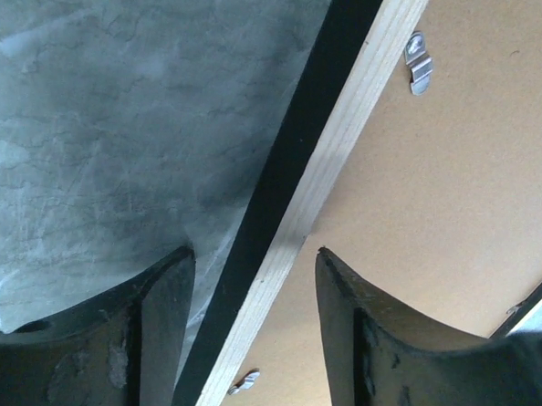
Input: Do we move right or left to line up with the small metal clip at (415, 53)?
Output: Going by the photo, right.
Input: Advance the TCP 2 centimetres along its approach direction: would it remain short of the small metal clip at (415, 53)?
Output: yes
